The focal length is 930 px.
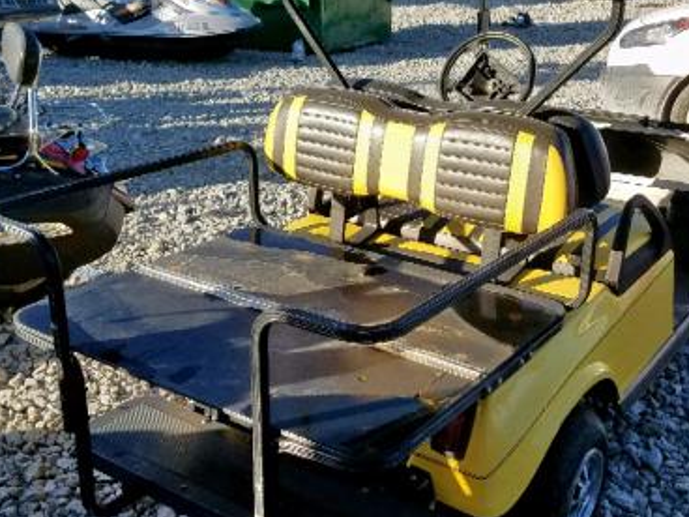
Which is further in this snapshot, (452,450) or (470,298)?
(470,298)

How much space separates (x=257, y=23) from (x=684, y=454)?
8.78 meters

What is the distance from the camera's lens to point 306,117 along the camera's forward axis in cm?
334

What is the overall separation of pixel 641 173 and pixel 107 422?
9.85 feet

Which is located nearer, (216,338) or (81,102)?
(216,338)

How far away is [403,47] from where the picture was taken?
12.8m

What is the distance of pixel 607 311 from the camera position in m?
2.98

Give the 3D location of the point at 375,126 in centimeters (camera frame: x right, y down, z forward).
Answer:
(11, -45, 313)

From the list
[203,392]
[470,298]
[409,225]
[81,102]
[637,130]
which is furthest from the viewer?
[81,102]

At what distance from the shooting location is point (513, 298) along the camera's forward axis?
2.88 metres

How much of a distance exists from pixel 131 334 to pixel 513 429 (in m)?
1.11

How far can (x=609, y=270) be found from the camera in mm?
3002

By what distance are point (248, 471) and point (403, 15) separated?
14276mm

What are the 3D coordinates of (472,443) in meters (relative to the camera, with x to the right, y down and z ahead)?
(0.33, 0.48, 2.43)

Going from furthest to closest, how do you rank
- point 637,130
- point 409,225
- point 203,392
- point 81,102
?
point 81,102 > point 637,130 > point 409,225 > point 203,392

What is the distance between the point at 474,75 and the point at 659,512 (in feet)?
6.95

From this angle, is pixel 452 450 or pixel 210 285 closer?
pixel 452 450

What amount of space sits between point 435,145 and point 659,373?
1298 millimetres

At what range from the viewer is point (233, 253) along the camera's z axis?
3.30 metres

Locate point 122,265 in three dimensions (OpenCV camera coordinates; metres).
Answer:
(-1.22, 0.03, 5.15)

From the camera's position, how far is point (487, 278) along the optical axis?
2239 millimetres

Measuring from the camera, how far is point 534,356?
2.61m

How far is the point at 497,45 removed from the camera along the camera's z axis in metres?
10.5
